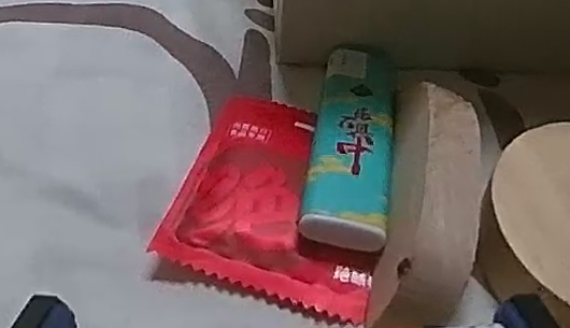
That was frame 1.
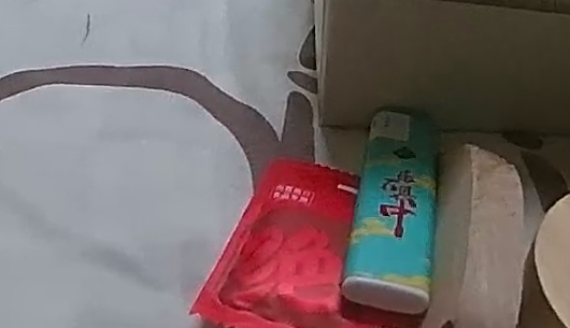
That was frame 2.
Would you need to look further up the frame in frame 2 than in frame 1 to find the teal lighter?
no
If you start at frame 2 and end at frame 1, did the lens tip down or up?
down
